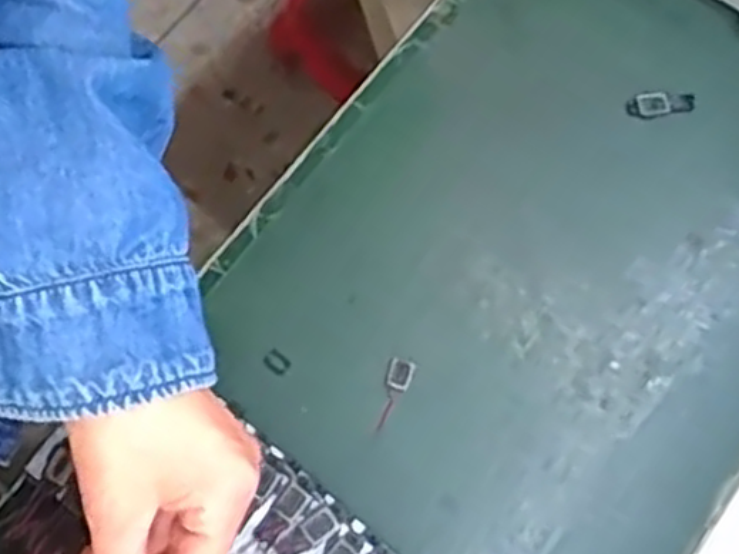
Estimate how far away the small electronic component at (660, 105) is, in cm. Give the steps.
Opposite edges: (625, 110), (695, 97)
Actual size ≈ 4.4 cm
Size in pixels = √((695 − 625)² + (110 − 97)²) = 71 px
Focal length ≈ 960 px
Distance from the camera = focal length × actual size / size in pixels = 960 × 4.4 / 71 = 59.5 cm
